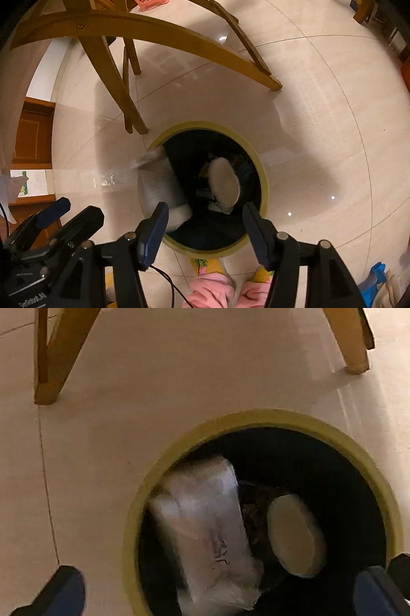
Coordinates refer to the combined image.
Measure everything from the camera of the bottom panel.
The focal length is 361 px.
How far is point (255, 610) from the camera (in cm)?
44.0
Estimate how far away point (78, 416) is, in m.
0.517
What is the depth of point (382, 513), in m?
0.286
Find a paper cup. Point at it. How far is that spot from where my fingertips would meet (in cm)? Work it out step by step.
Where the fingertips would meet: at (215, 567), depth ≈ 13.1 cm
Paper cup: at (297, 537), depth ≈ 40.0 cm
Ahead = object depth − fingertip depth = 40.0 − 13.1 = 26.9 cm
Right of the fingertips ≈ 9.2 cm
Down from the fingertips ≈ 3.8 cm
Distance = √(ahead² + right² + down²) = √(26.9² + 9.2² + 3.8²) = 28.7 cm
